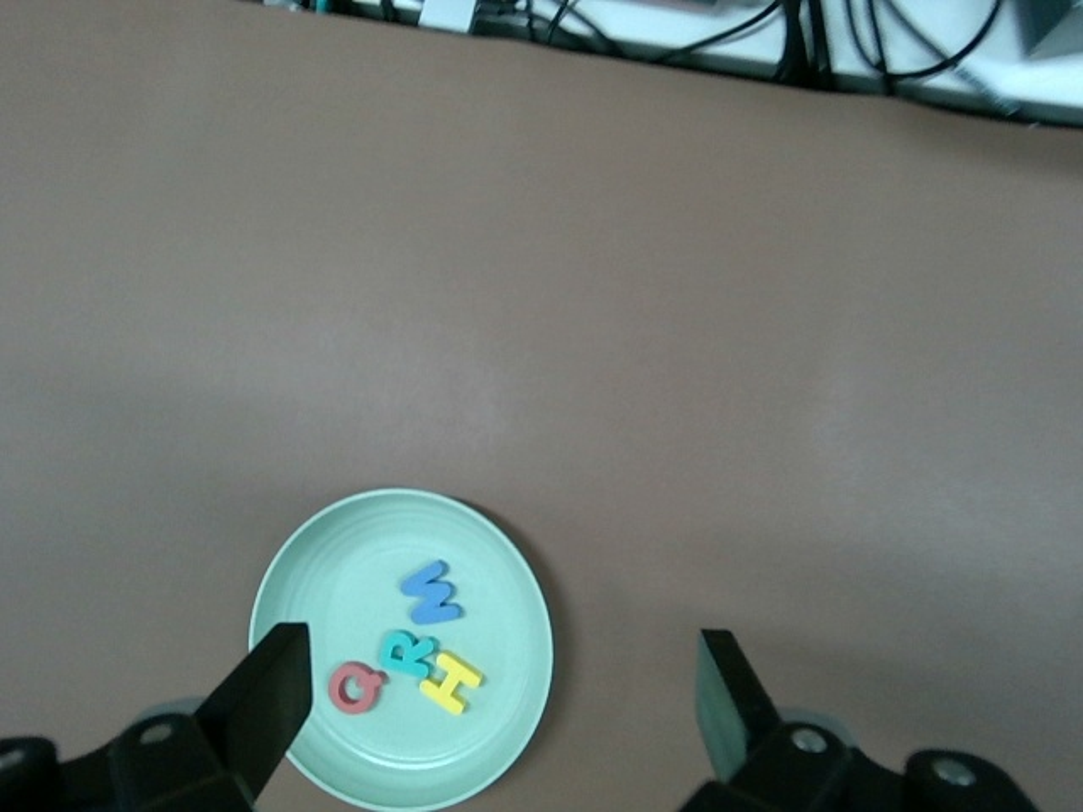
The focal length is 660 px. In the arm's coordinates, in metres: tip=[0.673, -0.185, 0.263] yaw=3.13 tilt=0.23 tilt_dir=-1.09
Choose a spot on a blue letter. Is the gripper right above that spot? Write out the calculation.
Blue letter: at (432, 592)
Spot straight below the gripper: (578, 554)
Error right in the image ~ -0.095 m
Error up in the image ~ -0.023 m
Image right, in the arm's axes = (cos(yaw), sin(yaw)) = (cos(3.13), sin(3.13)) = (-1.000, 0.012)
Image up, in the arm's axes = (-sin(yaw), cos(yaw)) = (-0.012, -1.000)
Move = error right * image right + error up * image up = -0.095 * (-1.000, 0.012) + (-0.023) * (-0.012, -1.000) = (0.095, 0.022) m
Target = tip + move = (0.673, -0.185) + (0.095, 0.022) = (0.768, -0.163) m
Length of the move = sqrt(0.095**2 + 0.022**2) = 0.098 m
Lined up (within 0.02 m)? 0.098 >= 0.02, so no
